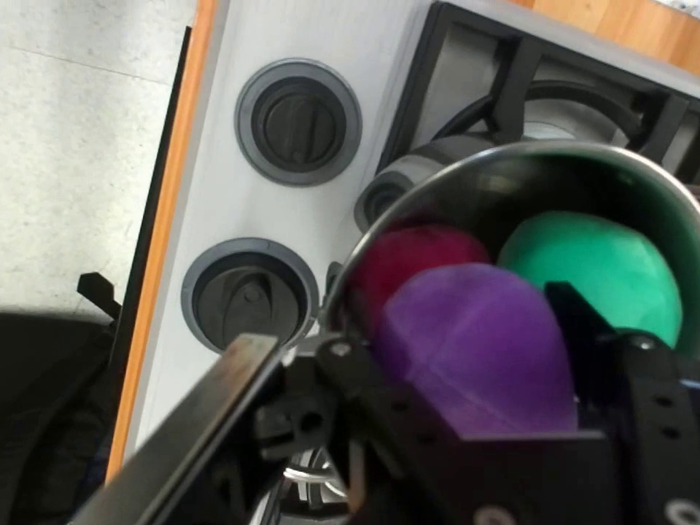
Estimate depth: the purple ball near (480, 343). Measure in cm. Somewhere near 12.4 cm.
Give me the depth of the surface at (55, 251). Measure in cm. Around 85.4 cm.
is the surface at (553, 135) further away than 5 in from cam Yes
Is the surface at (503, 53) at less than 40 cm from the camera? Yes
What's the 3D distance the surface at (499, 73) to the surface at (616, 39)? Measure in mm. Somewhere around 59 mm.
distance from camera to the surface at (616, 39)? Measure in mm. Its depth is about 216 mm.
